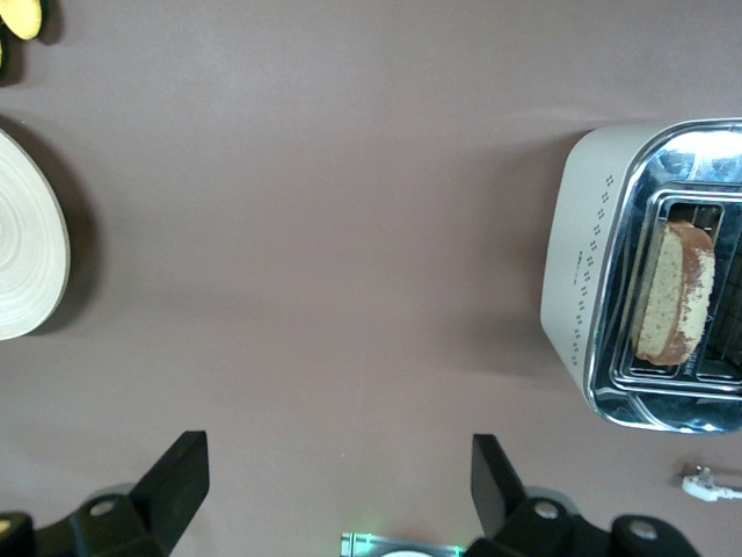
<question>Next, the distance between the plate at pixel <35, 240> and the toaster at pixel <634, 176>. In cm, please. Round it.</question>
<answer>63</answer>
<question>Of the toaster at pixel <634, 176> and the plate at pixel <35, 240>, which has the smaller depth?</question>
<answer>toaster</answer>
<question>Determine the length of the bread at pixel <676, 293>. In cm, please. Round it.</question>
<answer>10</answer>
<question>How wide is the bread at pixel <676, 293> where the fingers would close on it, in cm? Round it.</question>
<answer>5</answer>
